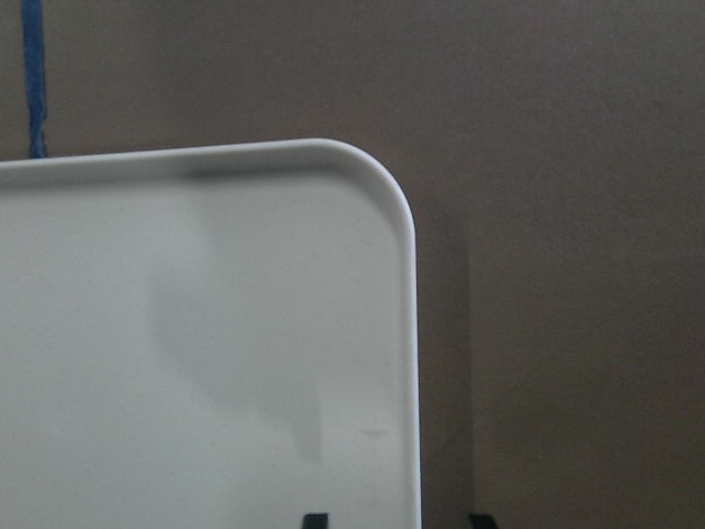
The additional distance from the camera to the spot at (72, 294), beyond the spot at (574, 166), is 3.9 cm.
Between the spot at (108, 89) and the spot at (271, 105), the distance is 7.0 cm.
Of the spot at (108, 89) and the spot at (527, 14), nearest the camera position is the spot at (527, 14).
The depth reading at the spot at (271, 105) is 19.3 cm.
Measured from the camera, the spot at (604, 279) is 17.2 cm away.
